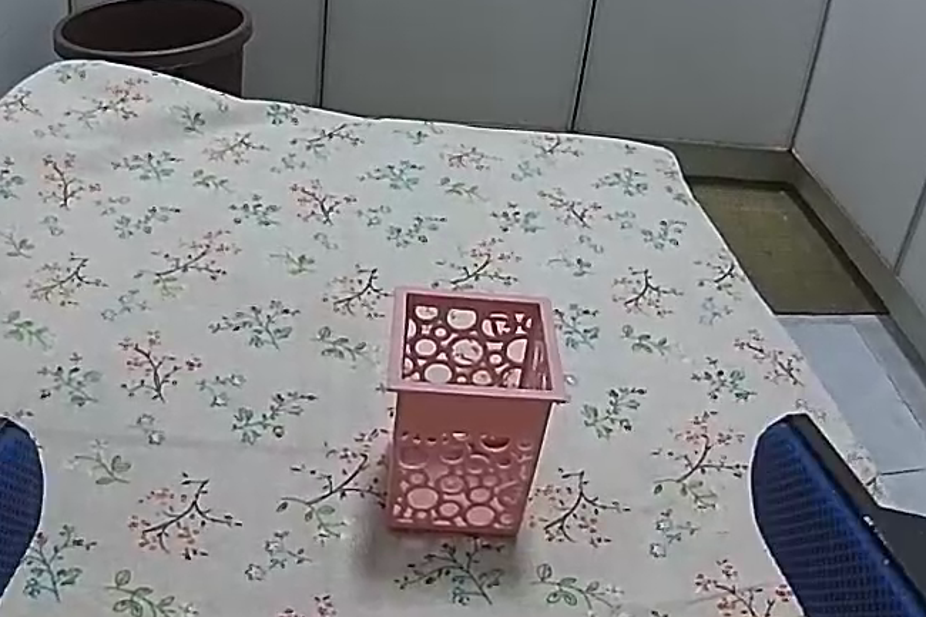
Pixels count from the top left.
the pink basket long side:
4.7 inches
farthest of the pink basket and the flowered cloth:
The flowered cloth
the pink basket real width:
2.7 inches
